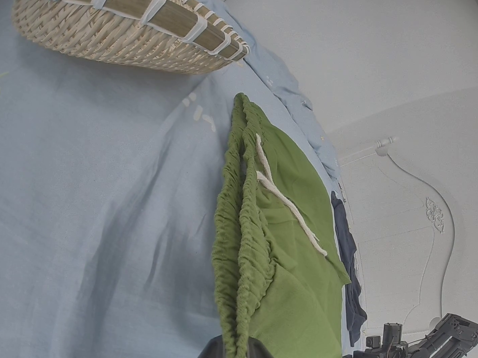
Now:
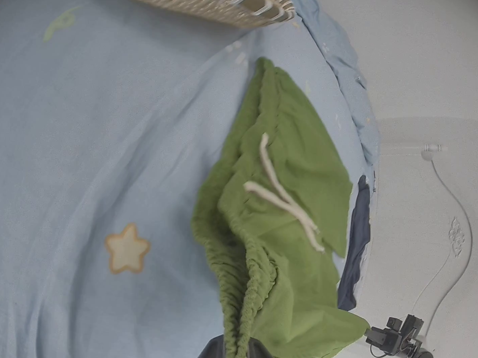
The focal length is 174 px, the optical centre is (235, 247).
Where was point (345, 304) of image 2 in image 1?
[357, 320]
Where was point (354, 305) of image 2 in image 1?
[365, 318]
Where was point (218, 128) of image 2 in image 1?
[195, 200]
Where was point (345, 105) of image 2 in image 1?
[299, 131]
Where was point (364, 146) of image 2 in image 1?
[324, 164]
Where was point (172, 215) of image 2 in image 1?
[169, 330]
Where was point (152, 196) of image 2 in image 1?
[138, 317]
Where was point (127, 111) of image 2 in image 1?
[74, 209]
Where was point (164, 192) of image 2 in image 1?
[151, 306]
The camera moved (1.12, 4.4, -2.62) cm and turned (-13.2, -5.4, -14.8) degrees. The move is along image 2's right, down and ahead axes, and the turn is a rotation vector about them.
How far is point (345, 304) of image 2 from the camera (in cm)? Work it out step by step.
Match in image 1: (357, 320)
Lens distortion: too large to triangulate
Depth ≈ 59.6 cm
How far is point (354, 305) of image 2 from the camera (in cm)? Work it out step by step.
Match in image 1: (365, 318)
Lens distortion: too large to triangulate
Depth ≈ 61.8 cm
